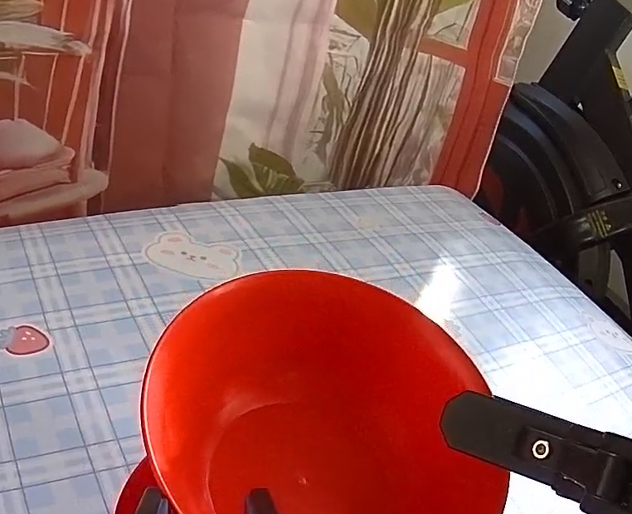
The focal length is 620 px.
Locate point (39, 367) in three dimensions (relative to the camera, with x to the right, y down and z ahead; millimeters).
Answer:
(-147, 57, 304)

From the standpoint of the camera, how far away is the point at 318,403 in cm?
20.4

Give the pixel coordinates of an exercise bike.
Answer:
(605, 168)

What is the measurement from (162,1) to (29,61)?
12.1 cm

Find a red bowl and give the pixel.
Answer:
(323,400)

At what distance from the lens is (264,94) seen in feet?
1.960

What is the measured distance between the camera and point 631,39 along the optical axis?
0.744 meters

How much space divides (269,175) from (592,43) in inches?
19.48

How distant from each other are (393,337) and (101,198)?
1.453ft

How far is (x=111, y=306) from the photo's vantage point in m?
0.359

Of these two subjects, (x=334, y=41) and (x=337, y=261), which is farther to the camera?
(x=334, y=41)

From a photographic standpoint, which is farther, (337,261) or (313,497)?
(337,261)

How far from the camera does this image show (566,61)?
2.643 feet

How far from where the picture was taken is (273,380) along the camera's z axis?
198mm

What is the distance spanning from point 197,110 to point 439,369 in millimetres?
439

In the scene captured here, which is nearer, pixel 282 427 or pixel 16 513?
pixel 282 427

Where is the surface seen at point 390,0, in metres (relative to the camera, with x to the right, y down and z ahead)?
(0.083, -0.262, 0.596)

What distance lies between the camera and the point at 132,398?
0.305 m

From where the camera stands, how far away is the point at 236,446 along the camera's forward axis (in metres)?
0.187
